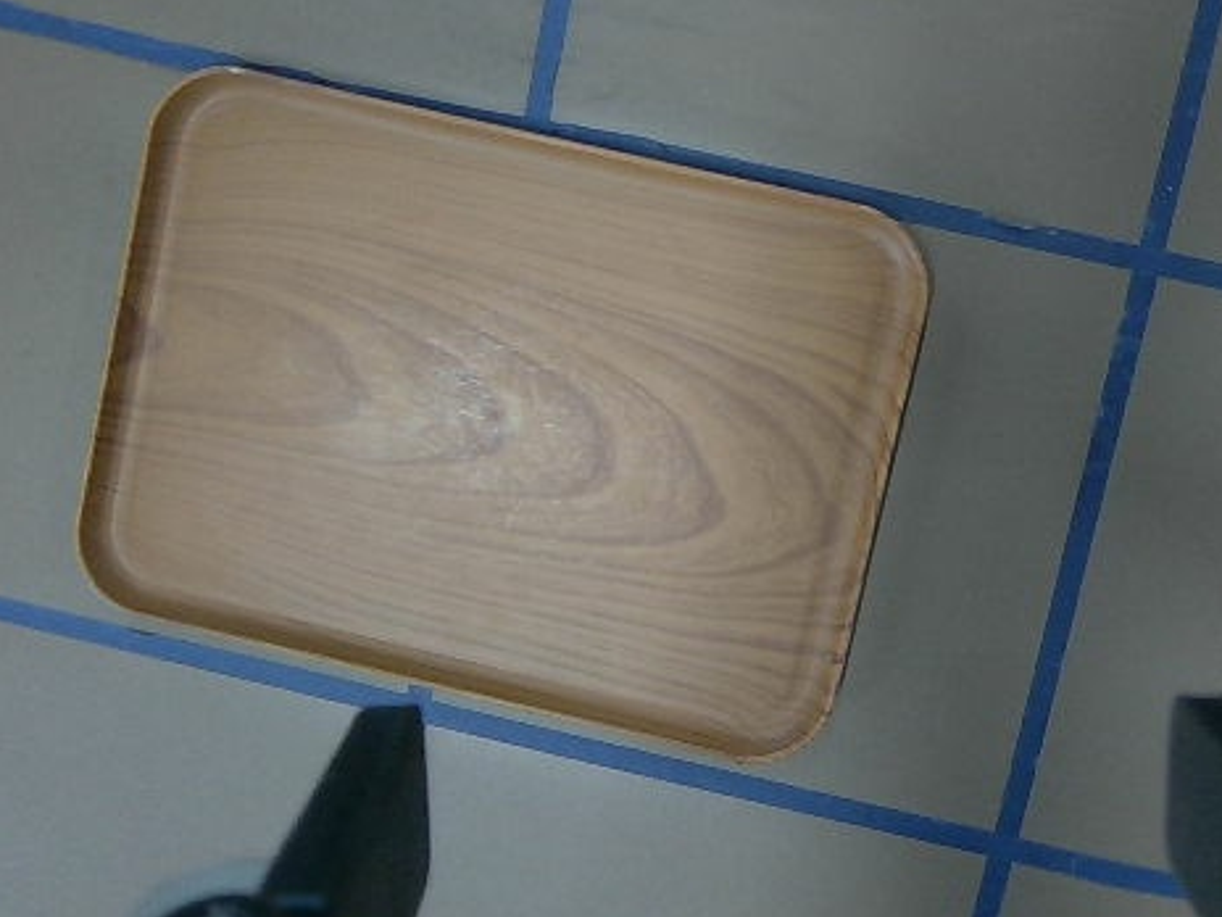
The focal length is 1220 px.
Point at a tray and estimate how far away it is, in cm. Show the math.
Location: (485, 409)
Endpoints: (117, 324), (879, 500)
Size in pixels = √((879 − 117)² + (500 − 324)²) = 782 px
Actual size ≈ 31.3 cm
Distance from the camera = focal length × actual size ÷ size in pixels = 1220 × 31.3 ÷ 782 = 48.8 cm
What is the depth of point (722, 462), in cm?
48.7
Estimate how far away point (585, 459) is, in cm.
49.0
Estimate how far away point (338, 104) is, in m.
0.48
